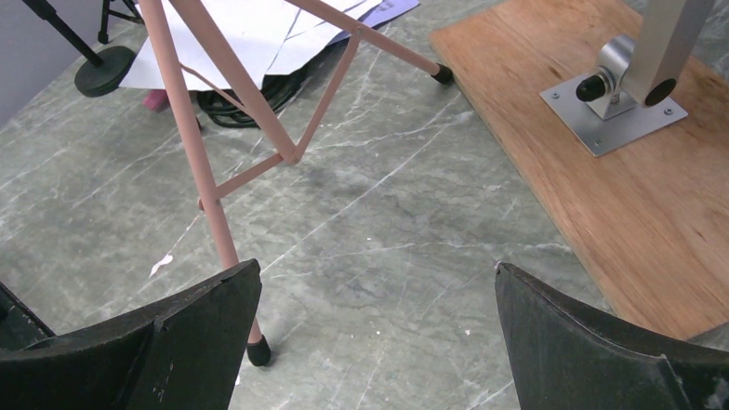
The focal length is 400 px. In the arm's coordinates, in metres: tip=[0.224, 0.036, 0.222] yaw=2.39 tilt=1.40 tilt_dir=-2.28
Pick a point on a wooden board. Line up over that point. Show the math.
Wooden board: pixel (660, 208)
Going straight down, the gripper lands at: (445, 372)
Offset right in the picture ≈ 0.196 m
Offset up in the picture ≈ 0.126 m
Picture right, in the arm's axes = (cos(yaw), sin(yaw)) = (cos(2.39), sin(2.39)) = (-0.731, 0.683)
Picture up, in the arm's axes = (-sin(yaw), cos(yaw)) = (-0.683, -0.731)
Move = offset right × picture right + offset up × picture up = 0.196 × (-0.731, 0.683) + 0.126 × (-0.683, -0.731) = (-0.229, 0.042) m
New position = tip + move = (0.224, 0.036) + (-0.229, 0.042) = (-0.005, 0.078) m
Distance to move = √((-0.229)² + 0.042²) = 0.233 m
Lined up before the move (within 0.02 m)? 0.233 ≥ 0.02, so no
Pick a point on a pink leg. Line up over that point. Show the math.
Pink leg: pixel (157, 25)
Going straight down, the gripper lands at: (445, 372)
Offset right in the picture ≈ -0.147 m
Offset up in the picture ≈ 0.180 m
Picture right, in the arm's axes = (cos(yaw), sin(yaw)) = (cos(2.39), sin(2.39)) = (-0.731, 0.683)
Picture up, in the arm's axes = (-sin(yaw), cos(yaw)) = (-0.683, -0.731)
Move = offset right × picture right + offset up × picture up = -0.147 × (-0.731, 0.683) + 0.180 × (-0.683, -0.731) = (-0.015, -0.232) m
New position = tip + move = (0.224, 0.036) + (-0.015, -0.232) = (0.209, -0.196) m
Distance to move = √((-0.015)² + (-0.232)²) = 0.232 m
Lined up before the move (within 0.02 m)? 0.232 ≥ 0.02, so no
